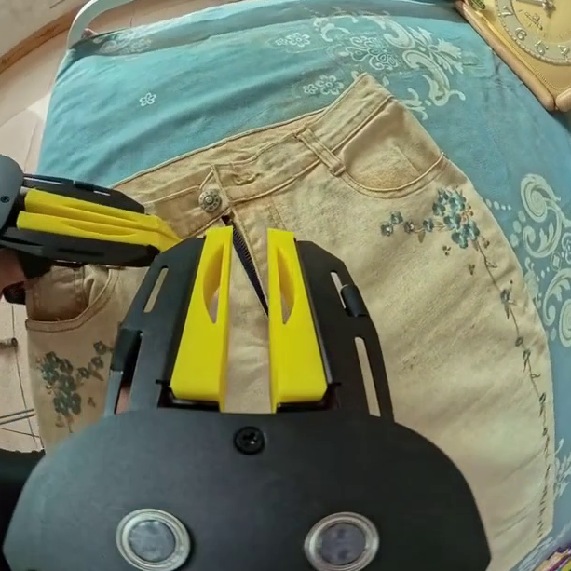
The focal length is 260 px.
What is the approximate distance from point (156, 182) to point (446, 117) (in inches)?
14.26

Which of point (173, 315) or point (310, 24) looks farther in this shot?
point (310, 24)

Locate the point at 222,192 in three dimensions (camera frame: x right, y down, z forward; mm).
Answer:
(-54, -80, 213)

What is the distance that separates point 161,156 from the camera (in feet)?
0.732

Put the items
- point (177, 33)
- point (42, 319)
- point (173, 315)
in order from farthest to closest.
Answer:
point (177, 33), point (42, 319), point (173, 315)

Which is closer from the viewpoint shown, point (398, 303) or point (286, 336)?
point (286, 336)

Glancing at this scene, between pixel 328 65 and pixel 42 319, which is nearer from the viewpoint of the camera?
pixel 42 319

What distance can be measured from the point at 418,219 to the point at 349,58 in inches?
9.82

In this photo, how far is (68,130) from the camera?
0.216 metres

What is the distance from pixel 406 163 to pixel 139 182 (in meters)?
0.263

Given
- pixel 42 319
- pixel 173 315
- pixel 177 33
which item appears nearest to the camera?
pixel 173 315

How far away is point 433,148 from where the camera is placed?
0.756 feet

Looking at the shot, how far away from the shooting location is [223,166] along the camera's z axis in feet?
0.718

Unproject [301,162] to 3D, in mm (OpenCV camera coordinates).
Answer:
(17, -109, 219)

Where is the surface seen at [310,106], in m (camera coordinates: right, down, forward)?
(0.034, -0.194, 0.247)

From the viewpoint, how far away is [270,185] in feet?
0.717

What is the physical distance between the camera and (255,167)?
22.0cm

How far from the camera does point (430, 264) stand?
0.211 metres

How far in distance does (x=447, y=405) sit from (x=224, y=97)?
378 millimetres

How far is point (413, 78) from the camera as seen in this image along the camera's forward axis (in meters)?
0.272

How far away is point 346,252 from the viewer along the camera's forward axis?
8.09 inches

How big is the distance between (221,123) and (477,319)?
31.6 cm

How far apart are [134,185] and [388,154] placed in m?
0.251
